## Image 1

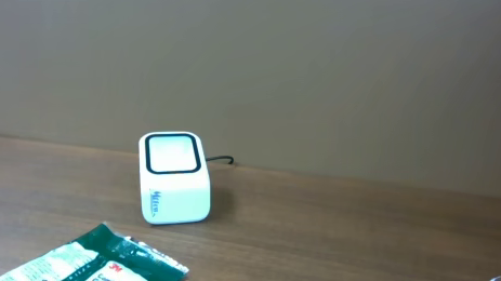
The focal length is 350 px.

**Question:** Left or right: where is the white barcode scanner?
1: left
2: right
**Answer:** 1: left

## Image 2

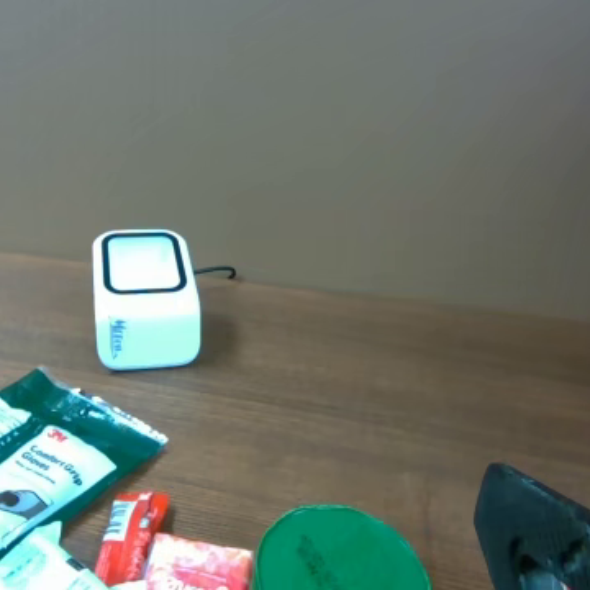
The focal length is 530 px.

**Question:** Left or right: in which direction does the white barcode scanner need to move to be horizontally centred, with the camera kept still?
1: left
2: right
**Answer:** 2: right

